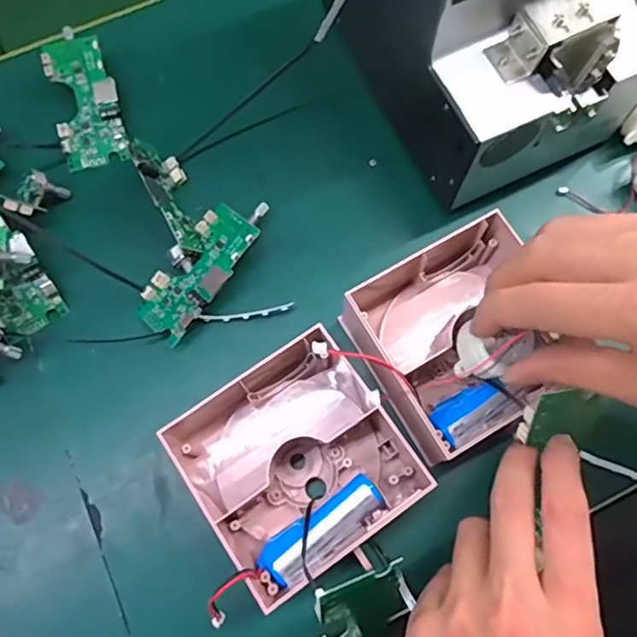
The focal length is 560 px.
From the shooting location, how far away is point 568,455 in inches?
10.30

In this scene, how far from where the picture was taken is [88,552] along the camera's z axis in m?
0.307

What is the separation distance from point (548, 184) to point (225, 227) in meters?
0.209

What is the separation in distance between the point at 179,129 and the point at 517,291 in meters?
0.257

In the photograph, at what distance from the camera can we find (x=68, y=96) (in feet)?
1.223

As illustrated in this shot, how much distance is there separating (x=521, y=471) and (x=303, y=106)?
0.265 meters

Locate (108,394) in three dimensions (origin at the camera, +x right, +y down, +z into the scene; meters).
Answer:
(-0.124, 0.045, 0.333)

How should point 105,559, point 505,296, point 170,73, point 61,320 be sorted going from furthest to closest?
point 170,73 > point 61,320 > point 105,559 > point 505,296

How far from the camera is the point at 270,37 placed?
411 mm

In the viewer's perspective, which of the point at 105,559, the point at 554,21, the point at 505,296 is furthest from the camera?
the point at 105,559

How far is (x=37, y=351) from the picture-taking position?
33.6 cm

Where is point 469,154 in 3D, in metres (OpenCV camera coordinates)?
(0.080, -0.087, 0.301)

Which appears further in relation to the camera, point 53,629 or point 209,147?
point 209,147

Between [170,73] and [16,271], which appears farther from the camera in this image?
[170,73]

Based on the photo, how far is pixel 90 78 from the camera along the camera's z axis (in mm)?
373

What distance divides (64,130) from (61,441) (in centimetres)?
20.0

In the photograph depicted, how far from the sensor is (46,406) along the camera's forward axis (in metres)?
0.330

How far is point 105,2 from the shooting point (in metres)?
0.469

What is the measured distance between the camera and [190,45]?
1.334 feet

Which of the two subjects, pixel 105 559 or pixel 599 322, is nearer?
pixel 599 322

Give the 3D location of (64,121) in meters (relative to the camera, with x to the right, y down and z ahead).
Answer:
(-0.166, -0.129, 0.370)

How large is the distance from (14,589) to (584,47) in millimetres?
415

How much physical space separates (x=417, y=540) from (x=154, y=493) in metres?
0.152
